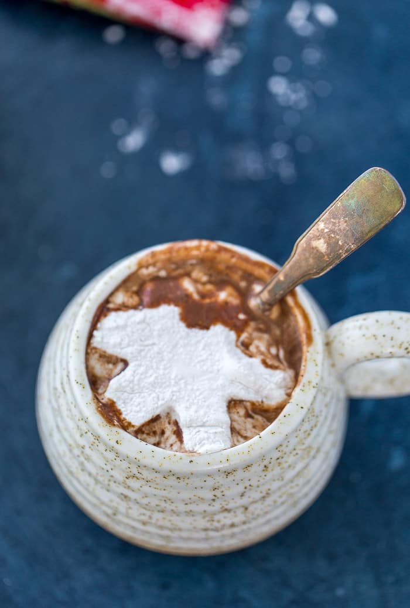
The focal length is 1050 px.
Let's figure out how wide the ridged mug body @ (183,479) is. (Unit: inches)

My estimate is 4.0 in.

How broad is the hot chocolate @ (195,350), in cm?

Best guess: 7.4 cm.

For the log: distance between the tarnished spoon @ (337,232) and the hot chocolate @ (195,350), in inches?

Estimated: 2.4 in.

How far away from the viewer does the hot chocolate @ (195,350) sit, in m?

Around 0.345 m.

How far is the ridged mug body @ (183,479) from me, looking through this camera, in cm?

I'd estimate 32.5 cm.

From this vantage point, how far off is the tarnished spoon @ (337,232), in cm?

The depth is 33.0 cm.

